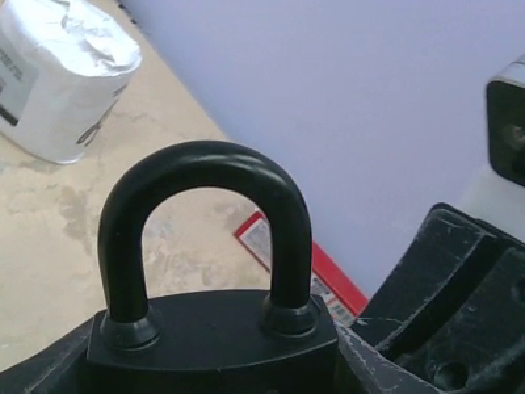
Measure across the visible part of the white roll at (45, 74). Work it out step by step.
Real size ≈ 13.9 cm
Edges: (7, 137), (90, 3)
Size in pixels = √((90 − 7)² + (137 − 3)²) = 158 px
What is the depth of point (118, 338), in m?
0.105
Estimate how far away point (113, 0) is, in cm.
71.6
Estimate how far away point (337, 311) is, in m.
0.574
